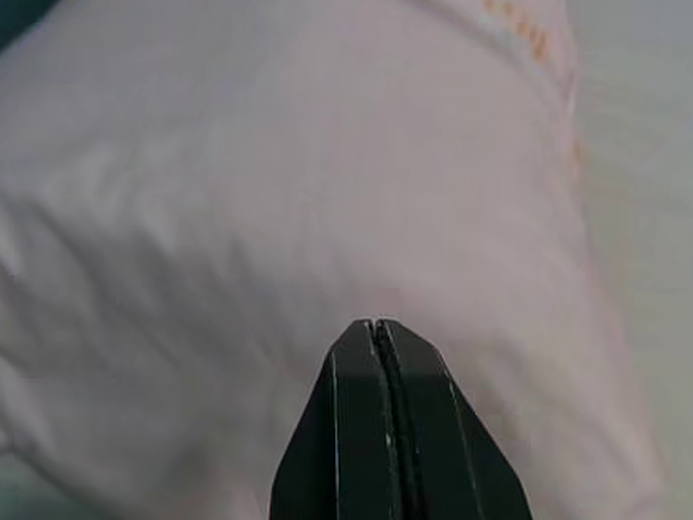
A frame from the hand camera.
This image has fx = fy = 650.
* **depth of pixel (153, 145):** 26.1cm
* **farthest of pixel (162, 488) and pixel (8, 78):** pixel (8, 78)
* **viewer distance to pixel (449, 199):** 25.4cm
